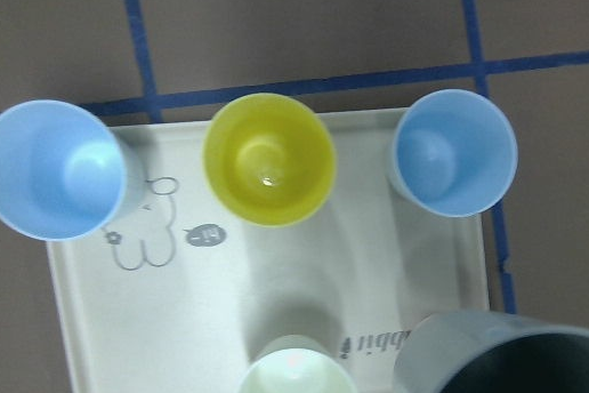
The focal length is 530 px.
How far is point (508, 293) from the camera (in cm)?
42.4
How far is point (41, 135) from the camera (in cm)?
32.0
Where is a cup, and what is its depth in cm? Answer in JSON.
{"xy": [66, 177], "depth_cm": 36.0}
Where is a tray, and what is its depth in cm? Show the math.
Position in the image: (172, 295)
Endpoints: (56, 294), (481, 233)
Apparent size = √((481 − 56)² + (294 − 233)²) = 429 px
Physical size ≈ 31.3 cm
Depth = focal length × physical size / apparent size = 530 × 31.3 / 429 = 38.7 cm
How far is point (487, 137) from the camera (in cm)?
34.1
